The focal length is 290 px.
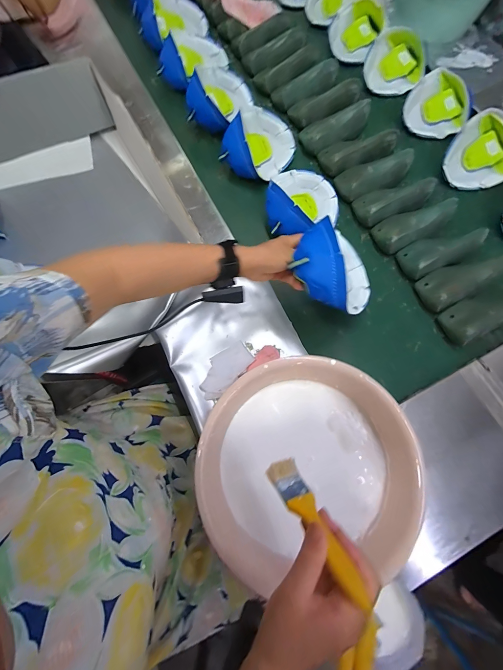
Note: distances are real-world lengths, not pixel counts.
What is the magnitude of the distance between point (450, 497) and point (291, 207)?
25.23 inches

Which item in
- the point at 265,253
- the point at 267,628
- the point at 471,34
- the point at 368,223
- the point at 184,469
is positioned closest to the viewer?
the point at 267,628

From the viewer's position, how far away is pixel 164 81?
83.7 centimetres

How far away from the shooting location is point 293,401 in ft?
1.605

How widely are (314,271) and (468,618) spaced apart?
125.2 cm

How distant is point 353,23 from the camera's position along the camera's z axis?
88.3cm

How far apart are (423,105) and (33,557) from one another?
3.790 feet

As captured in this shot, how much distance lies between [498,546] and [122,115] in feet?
4.756

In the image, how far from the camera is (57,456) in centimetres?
25.4

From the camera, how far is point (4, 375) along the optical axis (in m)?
0.211

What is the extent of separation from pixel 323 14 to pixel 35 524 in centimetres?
149.1

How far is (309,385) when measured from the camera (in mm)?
492

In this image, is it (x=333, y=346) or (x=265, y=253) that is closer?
(x=265, y=253)

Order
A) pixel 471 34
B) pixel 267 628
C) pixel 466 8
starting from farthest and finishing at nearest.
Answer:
pixel 471 34 > pixel 466 8 > pixel 267 628

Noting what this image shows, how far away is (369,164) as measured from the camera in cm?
72.3

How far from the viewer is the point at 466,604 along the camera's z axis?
3.211ft

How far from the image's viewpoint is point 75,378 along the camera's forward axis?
1.546ft

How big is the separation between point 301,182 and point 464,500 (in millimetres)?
735

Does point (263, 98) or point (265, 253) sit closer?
point (265, 253)

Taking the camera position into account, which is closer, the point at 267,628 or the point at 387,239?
the point at 267,628

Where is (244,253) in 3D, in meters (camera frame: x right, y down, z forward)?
(-0.011, -0.129, 0.449)

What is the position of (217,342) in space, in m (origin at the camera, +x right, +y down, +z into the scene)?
(-0.066, 0.014, 0.566)

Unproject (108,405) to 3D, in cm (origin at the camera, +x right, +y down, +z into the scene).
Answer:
(-26.0, 12.8, 51.9)
